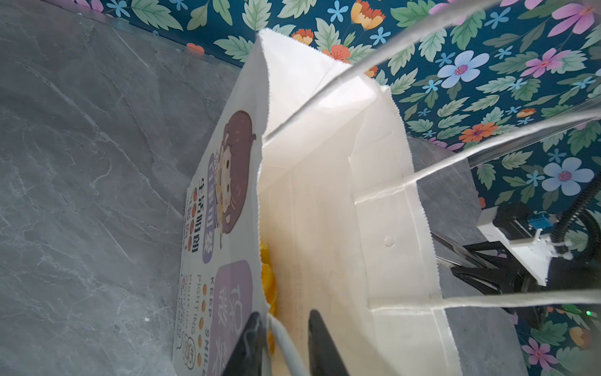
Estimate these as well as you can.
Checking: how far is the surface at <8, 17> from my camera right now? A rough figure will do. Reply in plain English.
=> The image puts the surface at <8, 17> at a depth of 31 centimetres.
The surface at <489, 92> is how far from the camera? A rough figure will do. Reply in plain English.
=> Judging by eye, the surface at <489, 92> is 58 centimetres from the camera.
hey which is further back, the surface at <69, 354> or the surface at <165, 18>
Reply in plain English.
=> Comparing how far the surface at <69, 354> and the surface at <165, 18> are from the camera, the farther is the surface at <165, 18>.
